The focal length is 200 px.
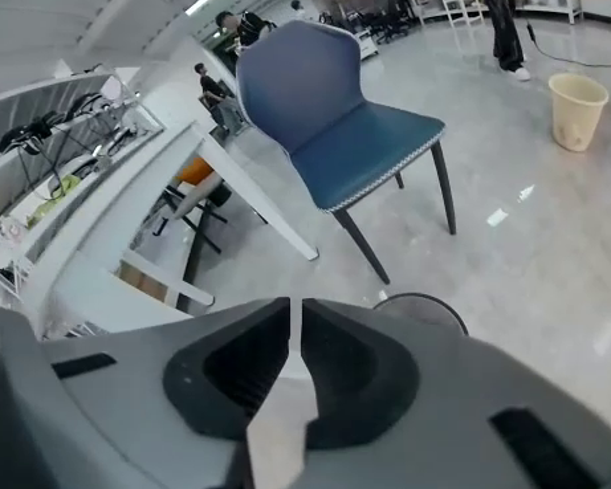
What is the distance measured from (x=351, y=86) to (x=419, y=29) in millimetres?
4281

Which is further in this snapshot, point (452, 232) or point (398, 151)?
point (452, 232)

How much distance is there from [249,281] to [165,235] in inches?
35.17

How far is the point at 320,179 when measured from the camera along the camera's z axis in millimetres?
501

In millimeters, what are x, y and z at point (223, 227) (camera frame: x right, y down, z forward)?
(-705, -132, 1641)

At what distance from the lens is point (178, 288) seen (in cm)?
103.8

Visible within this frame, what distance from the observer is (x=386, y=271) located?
0.73 m

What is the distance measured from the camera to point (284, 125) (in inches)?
23.37

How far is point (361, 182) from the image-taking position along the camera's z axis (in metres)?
0.42

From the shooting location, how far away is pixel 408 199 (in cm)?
81.9

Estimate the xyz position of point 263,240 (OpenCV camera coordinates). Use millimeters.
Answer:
(-265, -21, 1246)

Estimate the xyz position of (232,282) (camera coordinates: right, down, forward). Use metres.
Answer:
(-0.434, 0.242, 1.182)

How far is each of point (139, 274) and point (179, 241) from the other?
443mm

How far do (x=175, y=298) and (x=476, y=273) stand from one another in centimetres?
151.4

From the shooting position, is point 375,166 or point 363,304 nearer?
point 375,166

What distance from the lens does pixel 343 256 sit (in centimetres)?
87.4

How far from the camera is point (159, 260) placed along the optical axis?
49.60 inches

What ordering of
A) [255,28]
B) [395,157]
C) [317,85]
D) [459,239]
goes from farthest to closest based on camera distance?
[255,28], [459,239], [317,85], [395,157]

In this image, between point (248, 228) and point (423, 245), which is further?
point (248, 228)

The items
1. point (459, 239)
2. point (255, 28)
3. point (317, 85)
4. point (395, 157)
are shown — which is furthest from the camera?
point (255, 28)

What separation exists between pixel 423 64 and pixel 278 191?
2.08 metres

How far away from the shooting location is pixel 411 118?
1.409 feet

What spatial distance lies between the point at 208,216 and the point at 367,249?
185.4 cm
